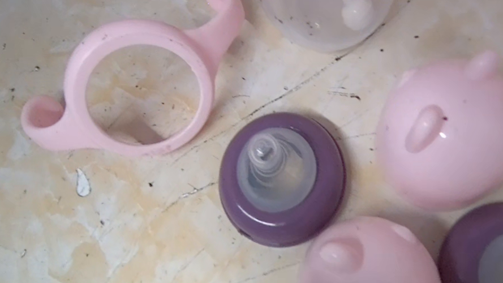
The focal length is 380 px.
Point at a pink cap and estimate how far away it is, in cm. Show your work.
Location: (449, 132)
Edges: (432, 62), (465, 206)
Size in the image = √((465 − 432)² + (206 − 62)²) = 148 px
True size ≈ 6.4 cm
Distance from the camera = focal length × true size / size in the image = 380 × 6.4 / 148 = 16.4 cm
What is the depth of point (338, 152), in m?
0.200
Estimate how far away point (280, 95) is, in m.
0.225
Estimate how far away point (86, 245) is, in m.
0.212
